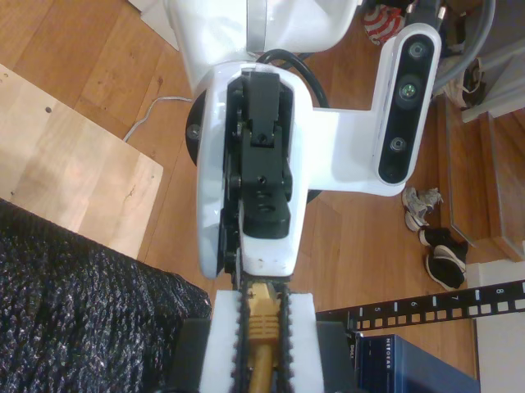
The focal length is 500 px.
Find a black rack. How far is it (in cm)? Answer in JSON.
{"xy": [426, 304], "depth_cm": 52.6}
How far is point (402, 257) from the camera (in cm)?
279.1
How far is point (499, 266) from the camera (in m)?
3.170
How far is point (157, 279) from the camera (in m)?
0.585
